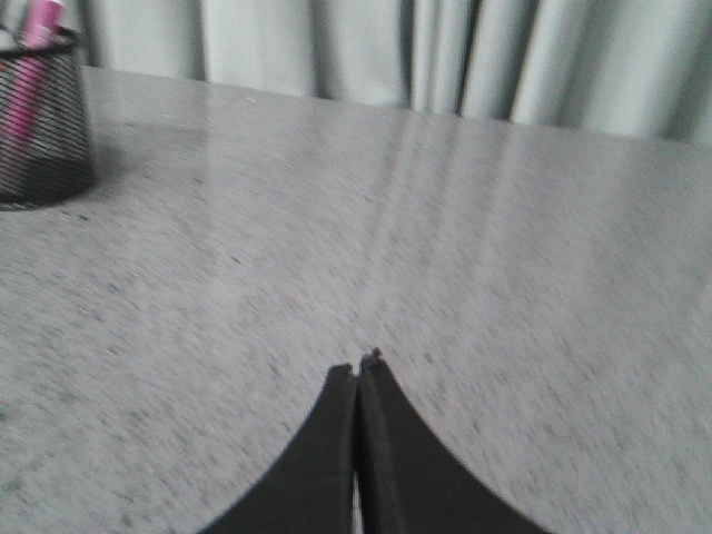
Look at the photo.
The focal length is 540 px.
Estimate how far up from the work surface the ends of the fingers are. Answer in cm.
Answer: approximately 7.5 centimetres
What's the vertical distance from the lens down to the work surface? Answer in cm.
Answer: approximately 16.2 centimetres
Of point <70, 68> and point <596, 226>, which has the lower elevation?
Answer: point <596, 226>
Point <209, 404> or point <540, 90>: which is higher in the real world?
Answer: point <540, 90>
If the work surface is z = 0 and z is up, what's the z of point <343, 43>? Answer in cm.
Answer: approximately 5.3 centimetres
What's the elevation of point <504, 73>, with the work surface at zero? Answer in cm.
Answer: approximately 4.0 centimetres
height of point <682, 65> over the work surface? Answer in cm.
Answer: approximately 6.9 centimetres
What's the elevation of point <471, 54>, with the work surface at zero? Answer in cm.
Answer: approximately 5.7 centimetres
